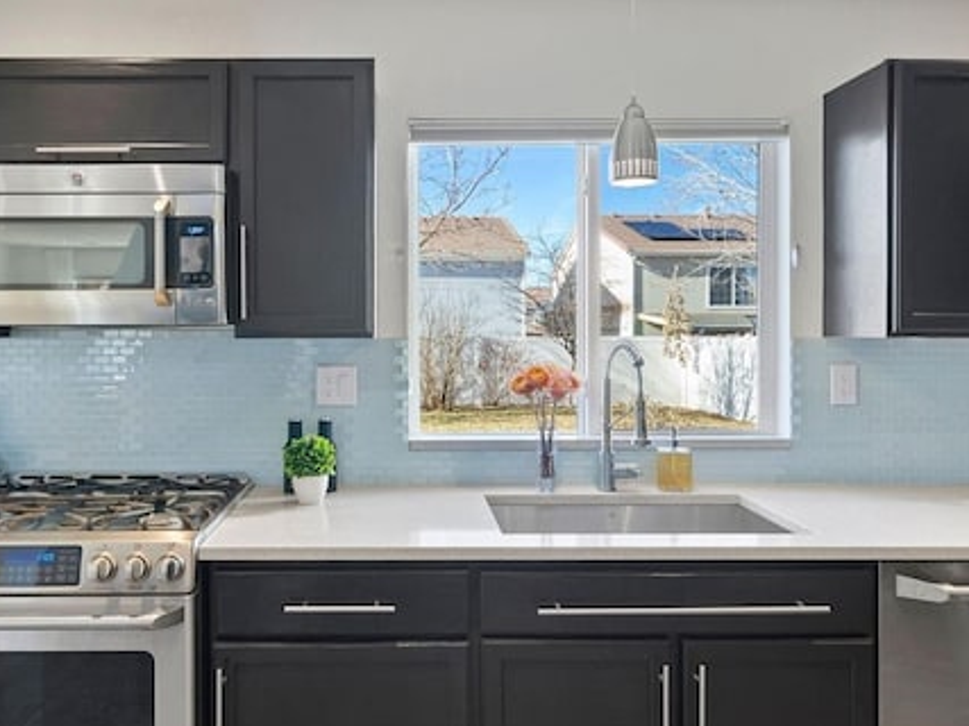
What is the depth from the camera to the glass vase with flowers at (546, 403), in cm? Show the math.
Opposite edges: (571, 370), (541, 488)
Physical size across the line of sight: about 35.1 cm
Size in the image = sqrt((571 - 541)^2 + (488 - 370)^2) = 122 px
Focal length: about 840 px
Depth = focal length * physical size / size in the image = 840 * 35.1 / 122 = 241.7 cm
